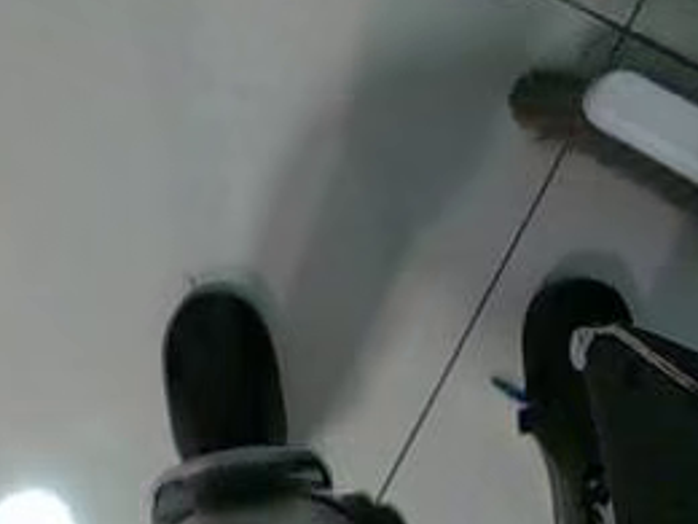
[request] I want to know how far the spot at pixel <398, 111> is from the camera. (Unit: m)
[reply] Roughly 0.667m.
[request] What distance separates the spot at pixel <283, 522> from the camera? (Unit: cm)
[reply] Roughly 32.4cm.
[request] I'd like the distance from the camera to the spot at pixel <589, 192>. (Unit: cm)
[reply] Roughly 68.2cm.
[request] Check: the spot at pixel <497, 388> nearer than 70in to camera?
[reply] Yes.
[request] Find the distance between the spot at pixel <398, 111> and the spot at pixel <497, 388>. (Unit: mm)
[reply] Roughly 176mm.
